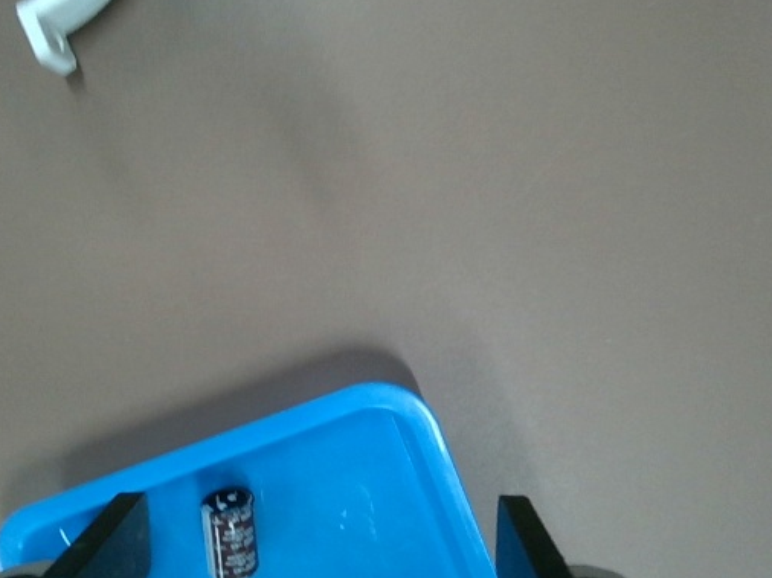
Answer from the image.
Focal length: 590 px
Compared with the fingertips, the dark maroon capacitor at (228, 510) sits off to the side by 63 millimeters left.
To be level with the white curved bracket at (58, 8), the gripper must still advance 123 millimeters.
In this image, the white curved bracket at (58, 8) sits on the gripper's left.
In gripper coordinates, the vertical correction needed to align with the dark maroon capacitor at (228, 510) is 66 millimeters down.
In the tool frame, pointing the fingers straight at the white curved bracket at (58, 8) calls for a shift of 129 millimeters left and 189 millimeters up.
